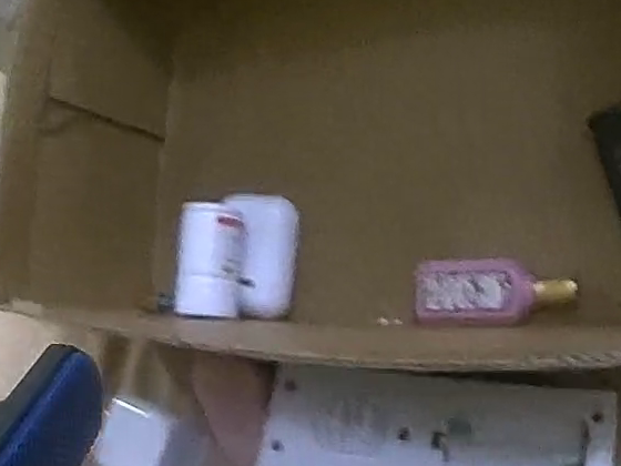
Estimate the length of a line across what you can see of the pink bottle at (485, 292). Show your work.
Physical span ≈ 6.2 cm
Edge pixels: (415, 292), (578, 292)
Span in the image = 578 - 415 = 163 px
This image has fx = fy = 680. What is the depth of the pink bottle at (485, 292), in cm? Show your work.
Depth = focal length * physical span / span in the image = 680 * 6.2 / 163 = 25.9 cm
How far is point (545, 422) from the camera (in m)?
0.211
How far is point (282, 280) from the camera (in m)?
0.289
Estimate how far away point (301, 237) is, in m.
0.301
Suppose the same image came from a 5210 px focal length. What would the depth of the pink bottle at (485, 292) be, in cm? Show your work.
Depth = focal length * physical span / span in the image = 5210 * 6.2 / 163 = 198.2 cm
